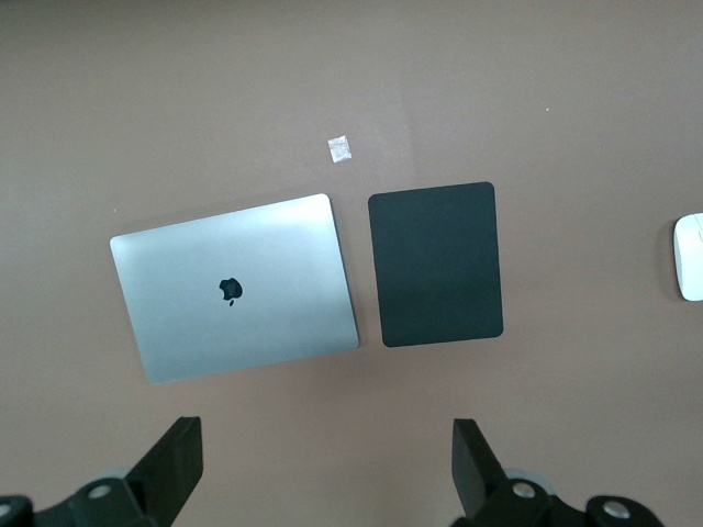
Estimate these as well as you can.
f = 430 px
Input: Figure out whether point column 658, row 114 or point column 2, row 378 is nearer the camera.
Output: point column 658, row 114
Input: I want to know how far point column 519, row 482 is from the camera. Use inches. A rough figure will do.
Output: 4 inches
Input: what is distance of point column 99, row 188 to the camera
Use inches. A rough figure will do.
Output: 22 inches
Input: Find out if point column 560, row 371 is farther than 40 inches from the camera
Output: no
